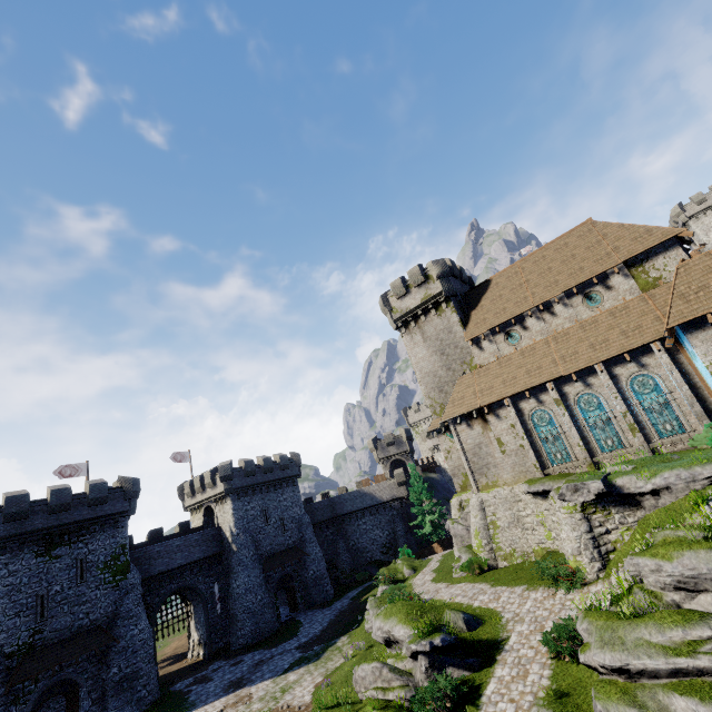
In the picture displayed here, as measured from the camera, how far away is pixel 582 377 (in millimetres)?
22969

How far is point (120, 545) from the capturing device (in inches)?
1202

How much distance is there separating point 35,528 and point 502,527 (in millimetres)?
34295

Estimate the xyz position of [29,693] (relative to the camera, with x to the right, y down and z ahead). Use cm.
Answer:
(-2173, 2247, 2369)

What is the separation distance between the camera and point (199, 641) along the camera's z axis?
35.9 m

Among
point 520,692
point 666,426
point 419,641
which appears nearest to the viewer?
point 520,692

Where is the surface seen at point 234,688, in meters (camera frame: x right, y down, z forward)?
(-8.52, 23.23, 24.91)

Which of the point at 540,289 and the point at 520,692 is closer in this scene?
the point at 520,692

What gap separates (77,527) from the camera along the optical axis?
2900cm

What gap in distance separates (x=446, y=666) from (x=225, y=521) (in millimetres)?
32192

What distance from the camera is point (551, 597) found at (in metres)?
16.6

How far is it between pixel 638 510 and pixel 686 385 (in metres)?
7.69

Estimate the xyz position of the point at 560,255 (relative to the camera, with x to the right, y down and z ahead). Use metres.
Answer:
(16.51, -8.14, 28.80)

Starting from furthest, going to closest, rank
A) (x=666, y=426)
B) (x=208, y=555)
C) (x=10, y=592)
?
(x=208, y=555)
(x=10, y=592)
(x=666, y=426)

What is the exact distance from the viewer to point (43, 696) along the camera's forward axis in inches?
972

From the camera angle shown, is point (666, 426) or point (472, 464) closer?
point (666, 426)

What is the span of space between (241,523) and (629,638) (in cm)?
3729

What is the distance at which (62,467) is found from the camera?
3694cm

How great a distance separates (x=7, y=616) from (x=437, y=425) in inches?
1345

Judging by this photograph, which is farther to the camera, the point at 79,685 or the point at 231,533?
the point at 231,533

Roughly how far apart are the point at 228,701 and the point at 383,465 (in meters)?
34.6

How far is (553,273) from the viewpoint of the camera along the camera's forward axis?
28.2m

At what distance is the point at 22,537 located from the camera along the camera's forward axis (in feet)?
86.1
